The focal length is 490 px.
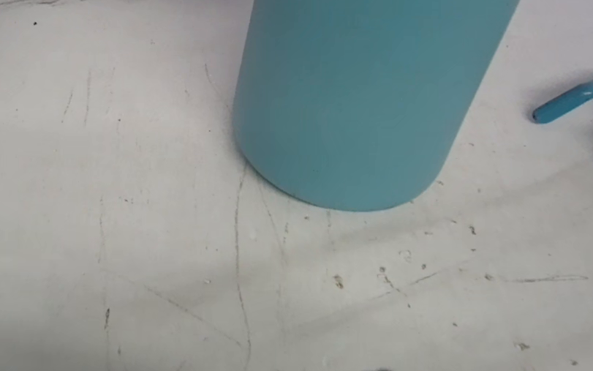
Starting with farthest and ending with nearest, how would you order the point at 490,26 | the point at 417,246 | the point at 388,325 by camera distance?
the point at 417,246 → the point at 388,325 → the point at 490,26

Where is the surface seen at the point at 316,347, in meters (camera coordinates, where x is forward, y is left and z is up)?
(0.209, -0.004, -0.057)

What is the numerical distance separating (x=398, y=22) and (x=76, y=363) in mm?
162

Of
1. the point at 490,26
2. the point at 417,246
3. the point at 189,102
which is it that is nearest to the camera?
the point at 490,26

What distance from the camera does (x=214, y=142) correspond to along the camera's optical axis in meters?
0.262

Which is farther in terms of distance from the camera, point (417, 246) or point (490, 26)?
point (417, 246)

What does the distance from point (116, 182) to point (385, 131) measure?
4.81 inches

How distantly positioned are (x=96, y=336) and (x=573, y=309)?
18.6 cm

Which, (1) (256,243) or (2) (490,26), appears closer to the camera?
(2) (490,26)

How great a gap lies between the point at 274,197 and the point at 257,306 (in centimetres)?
5.4

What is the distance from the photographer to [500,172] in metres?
0.287

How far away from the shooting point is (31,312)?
18.7cm

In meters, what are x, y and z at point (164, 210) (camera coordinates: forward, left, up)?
(0.230, 0.062, -0.012)

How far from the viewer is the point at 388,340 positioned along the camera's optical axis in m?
0.218

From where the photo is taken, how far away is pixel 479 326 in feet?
0.759

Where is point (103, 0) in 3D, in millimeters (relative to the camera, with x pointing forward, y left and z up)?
(327, 136, 126)

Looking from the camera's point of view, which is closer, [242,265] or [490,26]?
[490,26]

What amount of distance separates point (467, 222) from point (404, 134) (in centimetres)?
6.2

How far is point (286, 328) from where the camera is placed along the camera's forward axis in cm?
21.0

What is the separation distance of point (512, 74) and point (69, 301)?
10.93 inches

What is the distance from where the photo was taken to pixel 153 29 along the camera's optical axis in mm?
315

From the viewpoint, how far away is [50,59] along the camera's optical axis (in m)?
0.280

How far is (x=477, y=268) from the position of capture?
24.8cm
